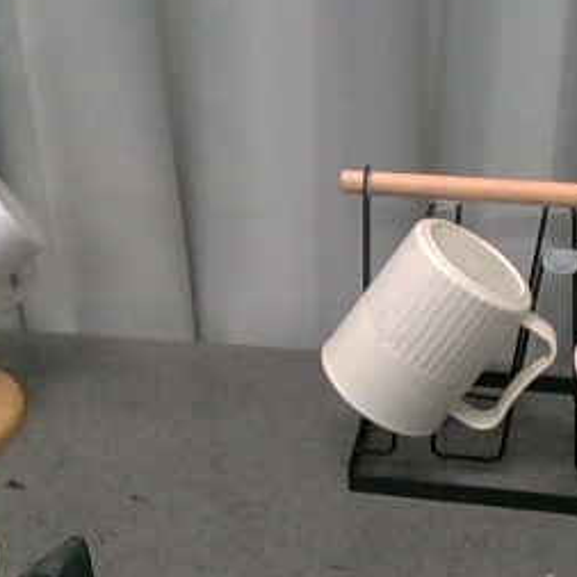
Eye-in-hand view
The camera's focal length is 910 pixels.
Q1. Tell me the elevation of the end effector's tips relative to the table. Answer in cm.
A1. 28.1 cm.

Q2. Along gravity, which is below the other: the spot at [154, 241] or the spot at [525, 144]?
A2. The spot at [154, 241].

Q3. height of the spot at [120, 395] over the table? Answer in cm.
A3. 0.0 cm.

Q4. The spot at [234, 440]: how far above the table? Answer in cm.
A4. 0.0 cm.

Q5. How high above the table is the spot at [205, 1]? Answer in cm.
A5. 25.0 cm.

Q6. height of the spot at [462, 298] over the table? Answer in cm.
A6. 14.3 cm.

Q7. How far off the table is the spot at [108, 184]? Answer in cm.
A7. 13.0 cm.

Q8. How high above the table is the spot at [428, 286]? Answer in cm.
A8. 14.6 cm.

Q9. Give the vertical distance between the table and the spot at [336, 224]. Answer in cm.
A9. 10.9 cm.

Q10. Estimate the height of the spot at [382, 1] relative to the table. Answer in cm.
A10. 25.3 cm.

